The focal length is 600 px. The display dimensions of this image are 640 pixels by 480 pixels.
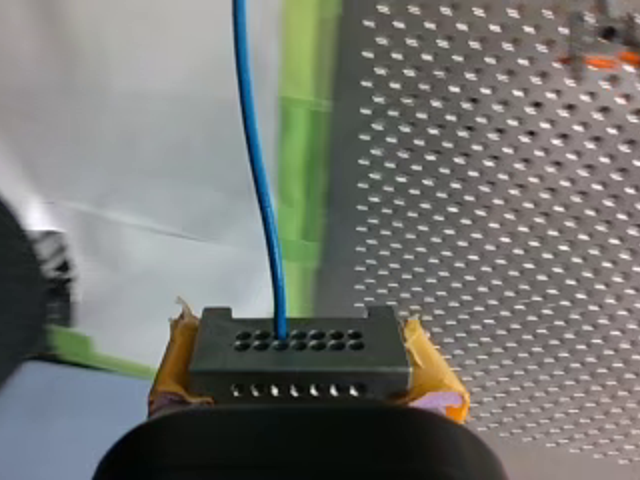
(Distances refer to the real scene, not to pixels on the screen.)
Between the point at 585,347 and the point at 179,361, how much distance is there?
44.2 cm

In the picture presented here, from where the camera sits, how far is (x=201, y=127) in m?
0.501

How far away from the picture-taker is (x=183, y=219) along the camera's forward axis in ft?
1.854

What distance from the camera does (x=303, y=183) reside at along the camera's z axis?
1.597ft

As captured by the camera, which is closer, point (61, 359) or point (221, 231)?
point (221, 231)

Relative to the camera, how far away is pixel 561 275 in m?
0.458

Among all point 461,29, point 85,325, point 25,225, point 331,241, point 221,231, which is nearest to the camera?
point 461,29

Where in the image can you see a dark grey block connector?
(299, 347)

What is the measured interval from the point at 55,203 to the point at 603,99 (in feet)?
1.708

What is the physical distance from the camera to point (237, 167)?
1.661 feet

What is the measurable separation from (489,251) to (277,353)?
0.378m

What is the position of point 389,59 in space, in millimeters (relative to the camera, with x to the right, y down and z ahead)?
(46, -122, 413)

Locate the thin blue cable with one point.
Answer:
(261, 181)

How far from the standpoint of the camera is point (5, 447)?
786mm

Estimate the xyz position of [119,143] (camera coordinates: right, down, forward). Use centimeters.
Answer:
(-18.4, -8.9, 54.8)

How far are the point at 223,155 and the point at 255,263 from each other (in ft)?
0.349

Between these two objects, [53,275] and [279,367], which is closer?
[279,367]

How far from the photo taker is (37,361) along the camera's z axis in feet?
2.463

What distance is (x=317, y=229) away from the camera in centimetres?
50.6
